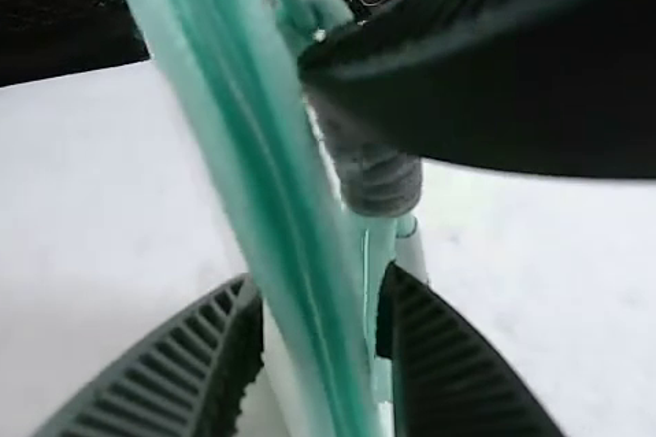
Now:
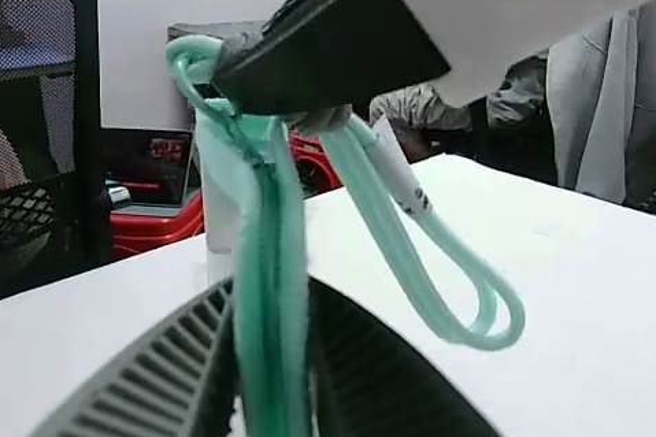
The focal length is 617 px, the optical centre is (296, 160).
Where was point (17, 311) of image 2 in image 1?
[107, 90]
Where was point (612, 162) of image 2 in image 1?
out of view
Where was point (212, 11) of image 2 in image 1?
out of view
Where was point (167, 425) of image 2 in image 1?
on the gripper
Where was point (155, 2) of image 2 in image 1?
out of view
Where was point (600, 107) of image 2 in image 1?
out of view
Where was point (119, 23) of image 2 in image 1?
out of view
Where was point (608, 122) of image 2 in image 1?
out of view
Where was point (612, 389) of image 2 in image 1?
out of view
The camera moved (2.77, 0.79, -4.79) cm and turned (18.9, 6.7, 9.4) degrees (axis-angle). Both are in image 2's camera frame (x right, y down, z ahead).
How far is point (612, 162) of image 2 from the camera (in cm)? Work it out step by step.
Match in image 1: out of view, so can't triangulate
Estimated depth: about 164.2 cm
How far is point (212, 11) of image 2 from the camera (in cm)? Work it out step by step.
Match in image 1: out of view, so can't triangulate
Estimated depth: about 234.4 cm
